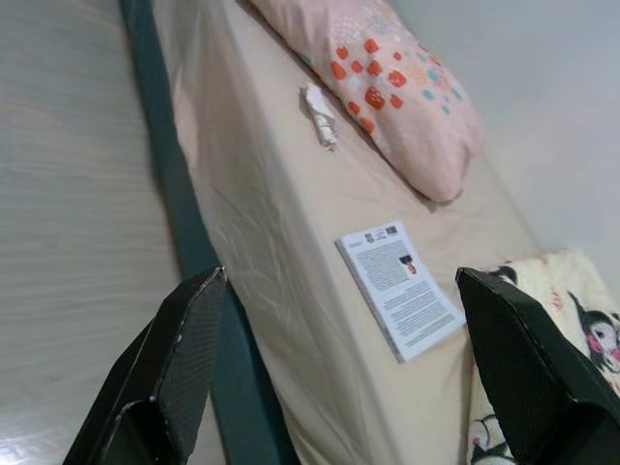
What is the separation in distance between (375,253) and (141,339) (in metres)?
0.540

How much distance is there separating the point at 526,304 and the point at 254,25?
0.850 m

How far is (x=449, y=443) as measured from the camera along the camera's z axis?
48.8 cm

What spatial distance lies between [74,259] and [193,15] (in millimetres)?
575

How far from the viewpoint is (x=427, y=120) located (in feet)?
2.544

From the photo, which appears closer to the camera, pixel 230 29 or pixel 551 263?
pixel 230 29

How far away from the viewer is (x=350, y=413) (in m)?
0.464

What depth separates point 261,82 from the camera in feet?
2.307

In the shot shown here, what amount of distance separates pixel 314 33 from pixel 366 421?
69.1cm

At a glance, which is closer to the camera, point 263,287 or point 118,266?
point 263,287

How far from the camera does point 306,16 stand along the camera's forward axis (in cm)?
77.3

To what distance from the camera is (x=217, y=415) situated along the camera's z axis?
2.558 feet

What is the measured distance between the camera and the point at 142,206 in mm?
977

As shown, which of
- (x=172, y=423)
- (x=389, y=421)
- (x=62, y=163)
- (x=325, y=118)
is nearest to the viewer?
(x=172, y=423)

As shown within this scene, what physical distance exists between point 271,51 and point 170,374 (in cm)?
80.8

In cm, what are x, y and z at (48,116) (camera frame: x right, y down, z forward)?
(-62.6, -26.9, 94.4)

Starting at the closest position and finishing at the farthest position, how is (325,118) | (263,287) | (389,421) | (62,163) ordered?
(389,421), (263,287), (325,118), (62,163)

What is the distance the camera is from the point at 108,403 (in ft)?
0.216

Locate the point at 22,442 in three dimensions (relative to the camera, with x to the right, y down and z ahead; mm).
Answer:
(-465, 346, 642)

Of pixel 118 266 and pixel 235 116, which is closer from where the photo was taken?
pixel 235 116

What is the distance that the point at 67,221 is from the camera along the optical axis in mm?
855

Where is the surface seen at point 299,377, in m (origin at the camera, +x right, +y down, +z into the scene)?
(-0.013, 0.201, 0.534)

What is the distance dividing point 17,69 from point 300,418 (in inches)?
40.84
